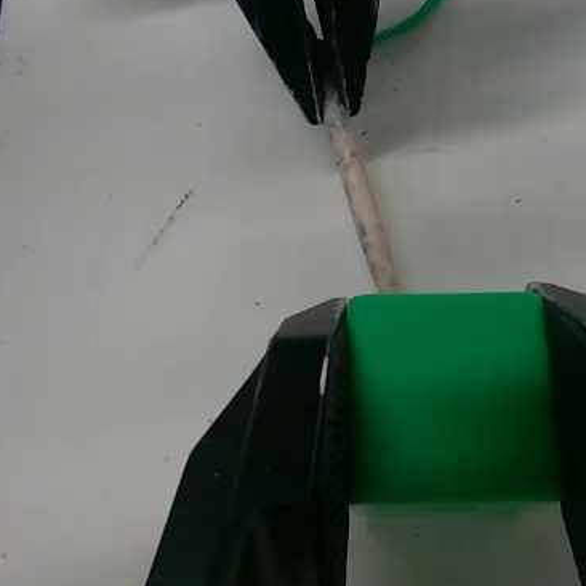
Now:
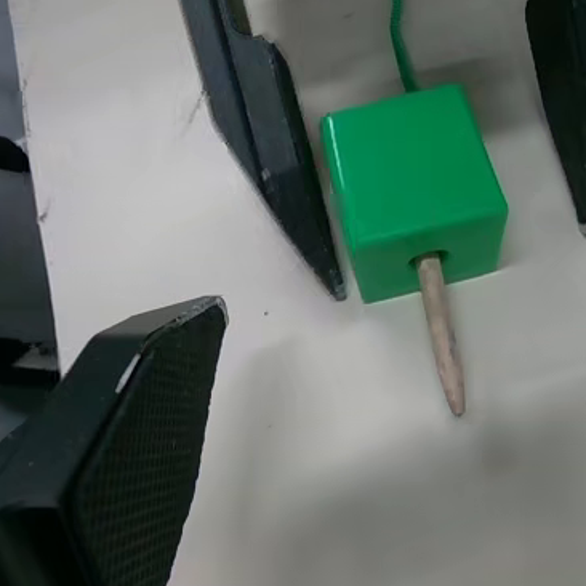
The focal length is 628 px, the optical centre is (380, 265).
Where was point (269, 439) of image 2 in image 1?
out of view
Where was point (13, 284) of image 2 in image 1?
hidden
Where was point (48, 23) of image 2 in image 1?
[29, 93]
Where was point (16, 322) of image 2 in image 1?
hidden
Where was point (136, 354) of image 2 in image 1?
on the gripper
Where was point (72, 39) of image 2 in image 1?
[50, 116]
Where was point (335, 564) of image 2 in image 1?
out of view
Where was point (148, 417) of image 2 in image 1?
on the gripper
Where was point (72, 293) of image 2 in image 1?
out of view
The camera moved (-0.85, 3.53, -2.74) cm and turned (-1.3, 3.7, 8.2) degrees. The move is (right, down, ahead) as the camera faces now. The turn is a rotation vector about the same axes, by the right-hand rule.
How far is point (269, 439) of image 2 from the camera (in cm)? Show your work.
Match in image 1: out of view, so can't triangulate
Depth ≈ 12.3 cm
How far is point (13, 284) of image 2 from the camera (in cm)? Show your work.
Match in image 1: hidden, so can't triangulate
Depth ≈ 31.7 cm
